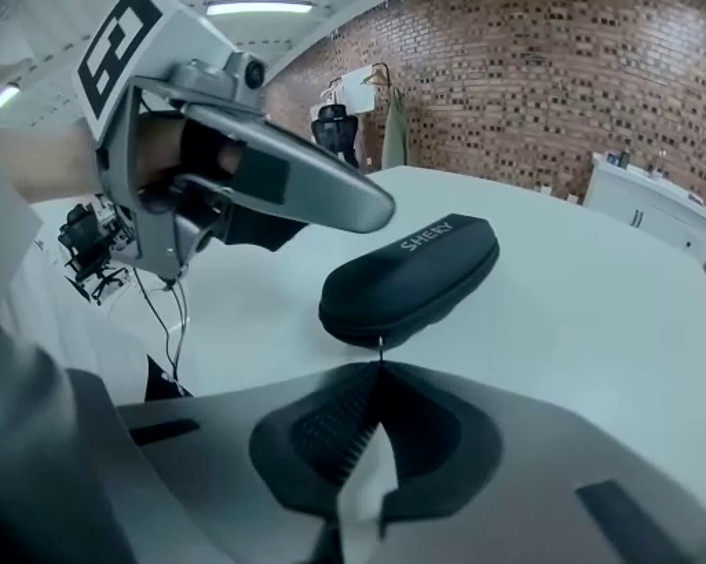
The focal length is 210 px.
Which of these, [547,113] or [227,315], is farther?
[547,113]

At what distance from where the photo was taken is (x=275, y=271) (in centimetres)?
26.5

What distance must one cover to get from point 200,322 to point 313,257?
157 millimetres

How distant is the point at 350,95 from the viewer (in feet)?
5.566

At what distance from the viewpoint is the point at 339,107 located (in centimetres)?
161.0

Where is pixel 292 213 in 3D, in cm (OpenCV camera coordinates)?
(-2.8, -3.0, 9.0)

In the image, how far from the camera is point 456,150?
5.380ft

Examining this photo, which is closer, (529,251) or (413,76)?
(529,251)

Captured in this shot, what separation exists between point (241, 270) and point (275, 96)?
5243mm

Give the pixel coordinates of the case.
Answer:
(410, 273)

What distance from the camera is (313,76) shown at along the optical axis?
2384mm

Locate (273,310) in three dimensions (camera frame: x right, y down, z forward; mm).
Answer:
(-83, 30, 214)

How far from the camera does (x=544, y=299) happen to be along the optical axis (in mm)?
153

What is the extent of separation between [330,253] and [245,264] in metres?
0.130

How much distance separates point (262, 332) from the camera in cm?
19.4

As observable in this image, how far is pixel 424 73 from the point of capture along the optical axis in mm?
1373

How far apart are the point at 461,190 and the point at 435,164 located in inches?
77.44

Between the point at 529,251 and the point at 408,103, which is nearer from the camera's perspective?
the point at 529,251
